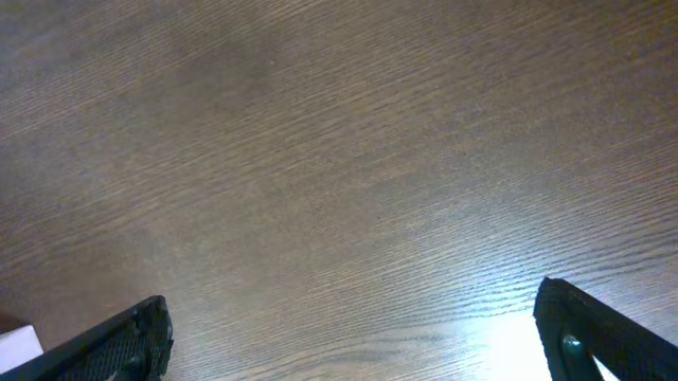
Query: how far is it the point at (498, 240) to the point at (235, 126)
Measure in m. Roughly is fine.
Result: 0.22
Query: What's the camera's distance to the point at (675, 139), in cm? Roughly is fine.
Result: 25
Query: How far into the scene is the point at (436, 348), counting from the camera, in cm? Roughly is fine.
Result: 27
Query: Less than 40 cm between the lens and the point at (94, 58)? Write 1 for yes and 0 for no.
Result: 1
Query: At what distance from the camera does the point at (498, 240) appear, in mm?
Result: 262
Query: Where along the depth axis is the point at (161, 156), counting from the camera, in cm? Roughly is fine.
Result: 27
